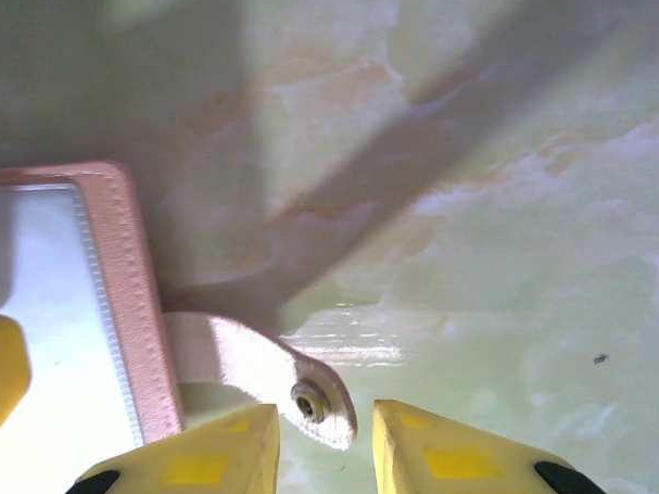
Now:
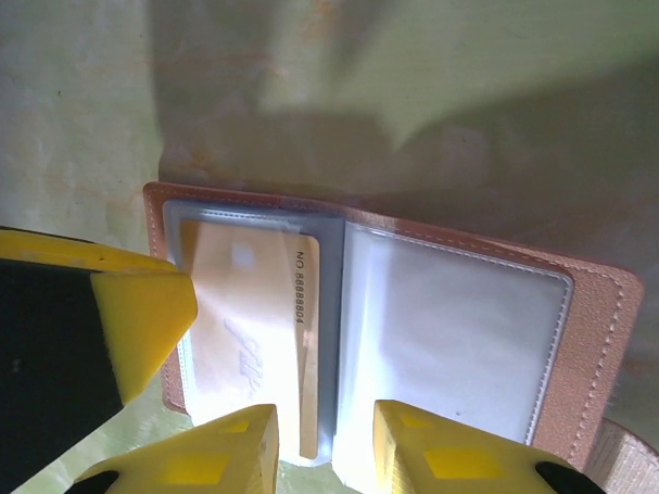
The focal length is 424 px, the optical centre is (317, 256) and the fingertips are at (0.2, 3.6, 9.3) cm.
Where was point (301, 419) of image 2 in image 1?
out of view
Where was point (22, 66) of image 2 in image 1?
out of view
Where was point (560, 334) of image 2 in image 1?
[94, 243]
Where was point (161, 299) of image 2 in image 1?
out of view
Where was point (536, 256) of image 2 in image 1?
[42, 173]
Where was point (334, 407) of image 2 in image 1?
out of view
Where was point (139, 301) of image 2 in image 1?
out of view
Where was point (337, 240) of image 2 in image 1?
out of view
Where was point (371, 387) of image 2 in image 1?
out of view
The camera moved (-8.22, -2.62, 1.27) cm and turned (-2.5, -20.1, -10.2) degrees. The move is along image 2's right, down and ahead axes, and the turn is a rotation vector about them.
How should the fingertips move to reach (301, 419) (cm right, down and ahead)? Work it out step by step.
In image 1: out of view, so can't triangulate
Depth ~ 15.1 cm
Right of the camera = (x - centre x) * depth / focal length = (301 - 317) * 15.1 / 424 = -0.6 cm
Down from the camera = (y - centre y) * depth / focal length = (419 - 256) * 15.1 / 424 = 5.8 cm
Offset = (right, down, depth) - fingertips = (-0.6, 5.8, 15.1) - (0.2, 3.6, 9.3) = (-0.8, 2.2, 5.8) cm
Between the fingers? no
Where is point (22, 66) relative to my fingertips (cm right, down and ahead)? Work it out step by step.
In image 1: out of view, so can't triangulate
Depth ~ 17.5 cm
Right of the camera ~ -12.4 cm
Down from the camera ~ -8.0 cm
Offset = (right, down, depth) - fingertips = (-12.4, -8.0, 17.5) - (0.2, 3.6, 9.3) = (-12.6, -11.6, 8.2) cm
Between the fingers? no
